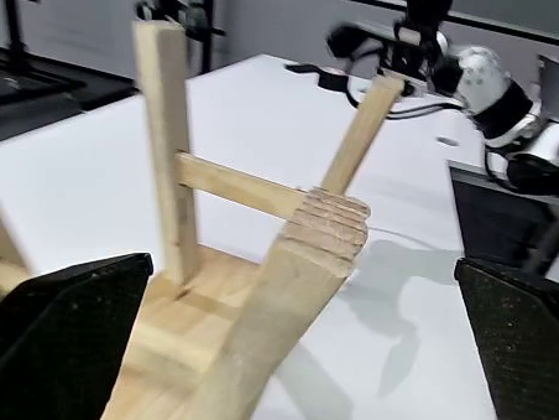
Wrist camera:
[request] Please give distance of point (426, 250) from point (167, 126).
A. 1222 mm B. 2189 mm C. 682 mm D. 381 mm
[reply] D. 381 mm
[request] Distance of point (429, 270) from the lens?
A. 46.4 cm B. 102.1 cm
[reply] A. 46.4 cm
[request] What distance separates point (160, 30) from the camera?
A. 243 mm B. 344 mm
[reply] A. 243 mm
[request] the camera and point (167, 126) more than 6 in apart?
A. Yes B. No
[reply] A. Yes
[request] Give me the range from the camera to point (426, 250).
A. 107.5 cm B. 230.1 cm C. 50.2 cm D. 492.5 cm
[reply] C. 50.2 cm
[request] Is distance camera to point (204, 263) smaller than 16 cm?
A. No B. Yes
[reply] A. No
